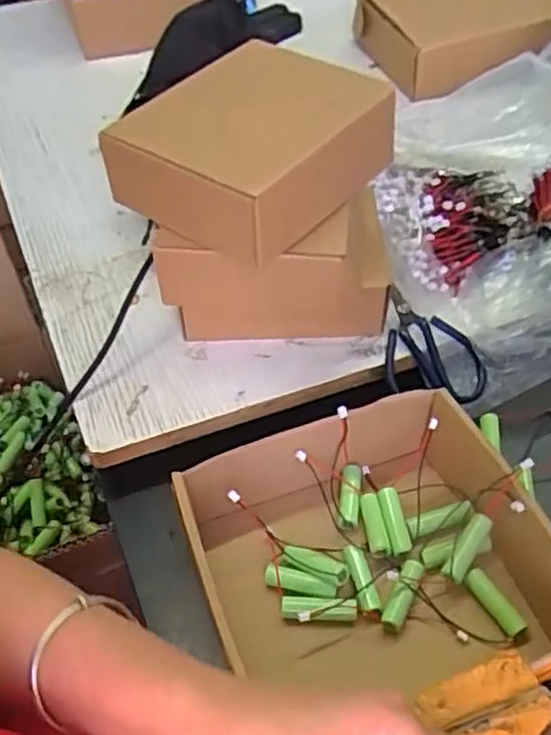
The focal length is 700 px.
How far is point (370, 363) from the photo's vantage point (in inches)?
22.19

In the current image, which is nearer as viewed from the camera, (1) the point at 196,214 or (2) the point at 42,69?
(1) the point at 196,214

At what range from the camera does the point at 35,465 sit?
75.5 cm

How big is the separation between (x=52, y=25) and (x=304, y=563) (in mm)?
903

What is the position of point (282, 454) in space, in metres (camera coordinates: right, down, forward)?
(0.005, 0.062, 0.487)

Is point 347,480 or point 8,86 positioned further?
point 8,86

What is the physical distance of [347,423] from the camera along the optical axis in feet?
1.608

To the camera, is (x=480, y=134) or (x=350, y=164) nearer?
(x=350, y=164)

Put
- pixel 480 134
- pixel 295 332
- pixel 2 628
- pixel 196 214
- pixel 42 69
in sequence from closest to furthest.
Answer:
pixel 2 628
pixel 196 214
pixel 295 332
pixel 480 134
pixel 42 69

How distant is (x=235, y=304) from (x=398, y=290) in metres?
0.145

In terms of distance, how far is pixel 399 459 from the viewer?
1.762 ft

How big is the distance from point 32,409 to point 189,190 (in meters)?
0.478

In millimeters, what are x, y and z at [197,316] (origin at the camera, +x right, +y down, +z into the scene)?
(-60, -36, 556)

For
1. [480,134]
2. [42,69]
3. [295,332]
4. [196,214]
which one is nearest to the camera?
[196,214]

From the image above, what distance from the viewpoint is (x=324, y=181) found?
0.487 m

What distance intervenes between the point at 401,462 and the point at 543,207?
0.270 m

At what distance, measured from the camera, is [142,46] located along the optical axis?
96.4cm

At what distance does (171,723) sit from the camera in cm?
26.0

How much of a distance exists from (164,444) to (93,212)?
0.317 m

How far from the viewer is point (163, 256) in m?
0.513

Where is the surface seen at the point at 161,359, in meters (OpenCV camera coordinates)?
(-0.091, -0.003, 0.573)

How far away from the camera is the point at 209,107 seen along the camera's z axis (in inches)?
19.91

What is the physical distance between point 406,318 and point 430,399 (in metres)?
0.104
